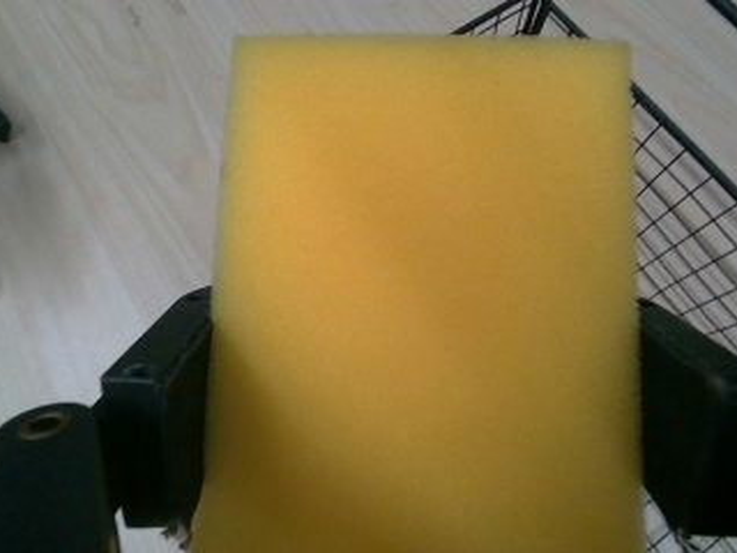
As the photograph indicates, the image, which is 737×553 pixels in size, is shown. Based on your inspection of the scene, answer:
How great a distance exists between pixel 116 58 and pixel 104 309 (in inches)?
5.94

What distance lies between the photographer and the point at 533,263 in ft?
0.255

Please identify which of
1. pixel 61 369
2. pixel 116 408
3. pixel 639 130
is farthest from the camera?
pixel 639 130

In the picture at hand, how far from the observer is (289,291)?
7.8cm

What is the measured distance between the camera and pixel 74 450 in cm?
5.7

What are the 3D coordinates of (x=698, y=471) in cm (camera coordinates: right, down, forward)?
(4.5, 2.6, 6.8)

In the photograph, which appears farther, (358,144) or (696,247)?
(696,247)

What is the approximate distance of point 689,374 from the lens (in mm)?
70

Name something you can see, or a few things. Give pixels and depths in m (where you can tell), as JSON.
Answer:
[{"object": "yellow sponge block", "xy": [427, 302], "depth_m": 0.077}, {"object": "black wire basket", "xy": [728, 231]}]

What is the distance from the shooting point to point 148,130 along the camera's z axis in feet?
0.885

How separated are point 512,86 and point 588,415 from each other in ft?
0.172

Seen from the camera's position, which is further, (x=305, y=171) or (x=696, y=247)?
(x=696, y=247)

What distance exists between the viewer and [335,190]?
3.09 inches

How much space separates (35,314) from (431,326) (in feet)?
0.775

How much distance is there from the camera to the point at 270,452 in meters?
0.077

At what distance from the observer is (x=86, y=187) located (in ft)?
0.852

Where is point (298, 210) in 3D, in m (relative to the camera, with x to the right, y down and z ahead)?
(-0.011, -0.010, 0.078)

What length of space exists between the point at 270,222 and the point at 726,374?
0.067m
